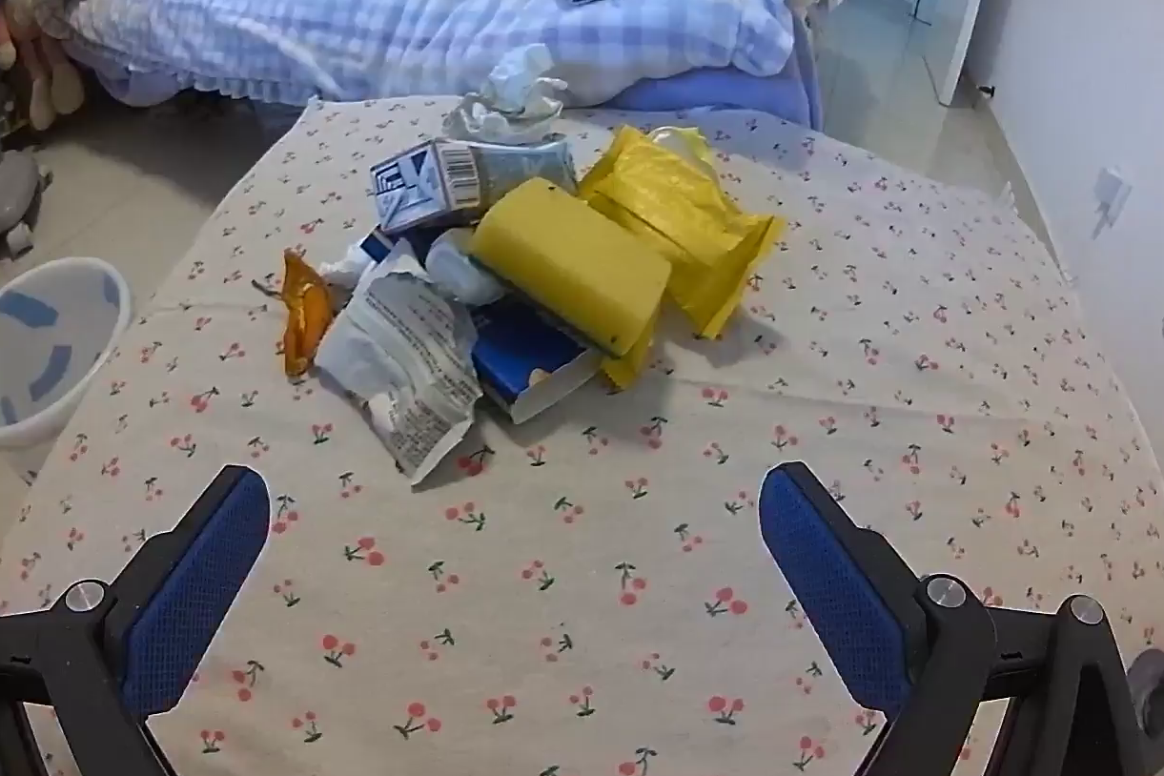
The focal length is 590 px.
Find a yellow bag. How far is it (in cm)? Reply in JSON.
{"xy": [669, 201], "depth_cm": 31.3}
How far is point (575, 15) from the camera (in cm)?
46.7
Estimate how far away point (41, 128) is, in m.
1.205
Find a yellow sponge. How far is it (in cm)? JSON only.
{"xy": [542, 239], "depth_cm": 25.6}
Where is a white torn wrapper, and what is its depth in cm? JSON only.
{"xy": [399, 347], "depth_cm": 26.9}
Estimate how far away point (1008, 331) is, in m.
0.326
